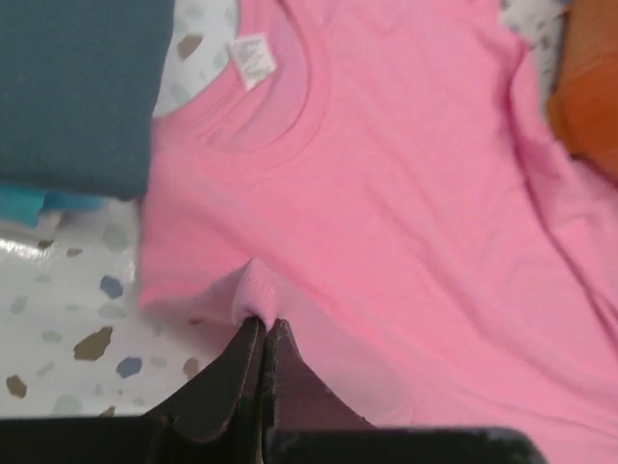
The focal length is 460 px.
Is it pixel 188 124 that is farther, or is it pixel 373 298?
pixel 373 298

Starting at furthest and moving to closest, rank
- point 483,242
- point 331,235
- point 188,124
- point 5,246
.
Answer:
point 483,242 > point 331,235 > point 188,124 > point 5,246

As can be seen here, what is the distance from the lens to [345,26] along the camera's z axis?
411 millimetres

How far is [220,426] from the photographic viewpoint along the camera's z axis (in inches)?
2.55

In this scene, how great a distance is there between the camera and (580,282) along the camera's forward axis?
19.54 inches

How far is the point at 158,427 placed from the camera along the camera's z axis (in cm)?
3.7

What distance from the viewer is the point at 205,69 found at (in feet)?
1.117

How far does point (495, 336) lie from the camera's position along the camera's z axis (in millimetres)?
423

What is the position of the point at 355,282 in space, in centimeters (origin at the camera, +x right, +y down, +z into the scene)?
(3.7, 4.0, 36.4)

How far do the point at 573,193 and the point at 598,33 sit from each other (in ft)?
0.541

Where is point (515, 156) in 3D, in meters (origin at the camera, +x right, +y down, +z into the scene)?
(0.216, -0.079, 0.485)

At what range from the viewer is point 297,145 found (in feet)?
1.194

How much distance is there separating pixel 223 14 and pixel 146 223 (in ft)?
0.585

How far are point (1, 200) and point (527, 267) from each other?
0.445 m

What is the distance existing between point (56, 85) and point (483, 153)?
0.384 m

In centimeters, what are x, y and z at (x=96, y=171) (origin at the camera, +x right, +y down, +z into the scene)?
(-10.3, -2.9, 21.8)

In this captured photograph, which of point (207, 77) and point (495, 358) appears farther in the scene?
point (495, 358)

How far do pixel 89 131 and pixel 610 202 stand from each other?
56.9cm

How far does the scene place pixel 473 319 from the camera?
413 mm

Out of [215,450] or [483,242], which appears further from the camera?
[483,242]

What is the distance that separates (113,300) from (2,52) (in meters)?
0.147

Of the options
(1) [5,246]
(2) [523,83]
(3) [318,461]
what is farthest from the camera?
(2) [523,83]

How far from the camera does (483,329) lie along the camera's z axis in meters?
0.417
